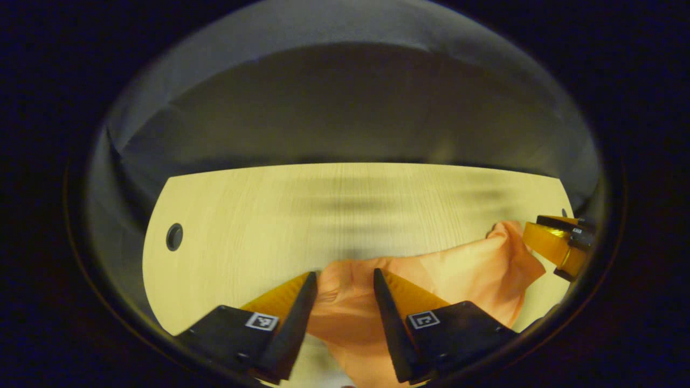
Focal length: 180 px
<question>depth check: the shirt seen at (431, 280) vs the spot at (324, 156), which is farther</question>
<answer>spot at (324, 156)</answer>
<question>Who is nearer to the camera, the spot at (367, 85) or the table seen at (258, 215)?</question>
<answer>spot at (367, 85)</answer>
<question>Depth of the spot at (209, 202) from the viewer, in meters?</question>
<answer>0.25</answer>
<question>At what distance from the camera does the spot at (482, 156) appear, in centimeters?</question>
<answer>26</answer>
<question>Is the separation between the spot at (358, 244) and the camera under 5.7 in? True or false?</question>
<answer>False.</answer>
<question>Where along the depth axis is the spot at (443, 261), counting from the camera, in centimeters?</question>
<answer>19</answer>
